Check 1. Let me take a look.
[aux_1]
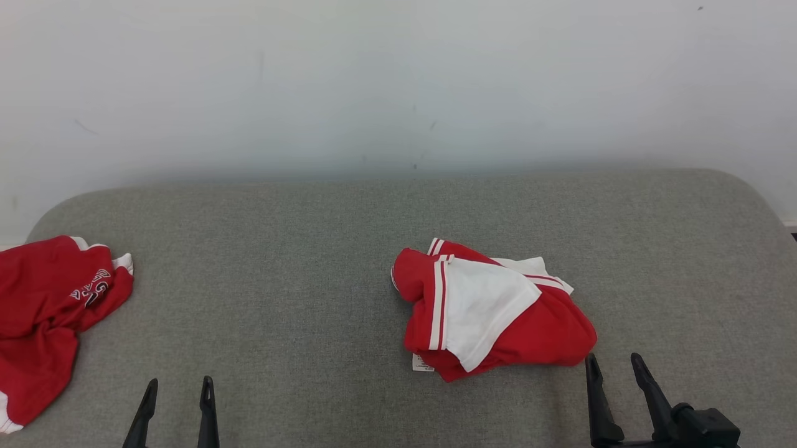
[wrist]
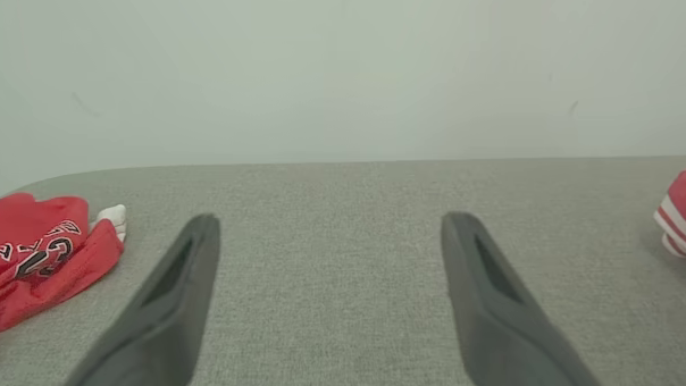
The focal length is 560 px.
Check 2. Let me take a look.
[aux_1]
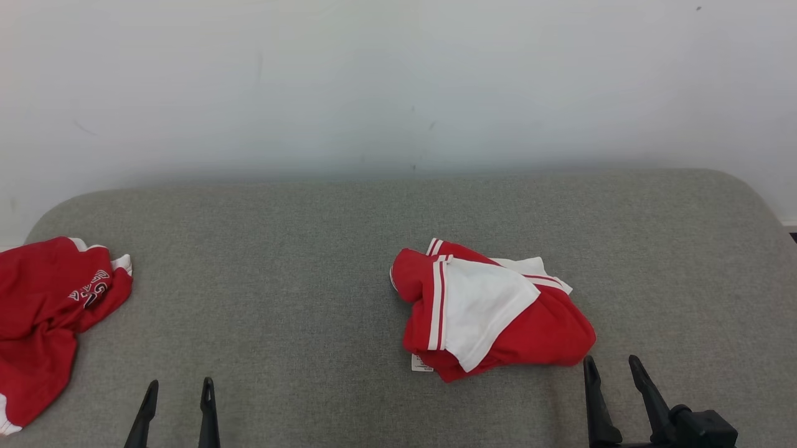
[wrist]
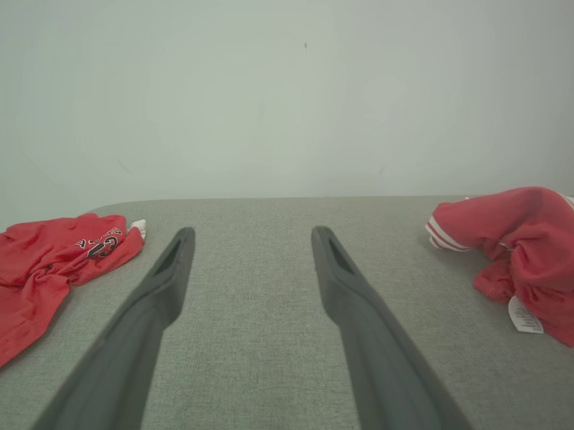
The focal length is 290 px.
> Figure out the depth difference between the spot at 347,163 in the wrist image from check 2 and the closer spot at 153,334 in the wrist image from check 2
Looks like 602 mm.
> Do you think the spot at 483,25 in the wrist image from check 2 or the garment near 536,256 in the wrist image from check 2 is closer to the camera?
That would be the garment near 536,256 in the wrist image from check 2.
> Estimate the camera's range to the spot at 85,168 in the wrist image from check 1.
680 mm from the camera.
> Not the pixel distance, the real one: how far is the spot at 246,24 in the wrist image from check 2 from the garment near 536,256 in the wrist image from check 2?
Close to 564 mm.
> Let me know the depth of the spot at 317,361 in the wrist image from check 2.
It's 219 mm away.
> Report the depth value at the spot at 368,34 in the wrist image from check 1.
That's 626 mm.
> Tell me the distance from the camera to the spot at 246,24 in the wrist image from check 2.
It's about 541 mm away.
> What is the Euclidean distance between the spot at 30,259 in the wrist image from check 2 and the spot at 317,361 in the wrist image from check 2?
About 326 mm.
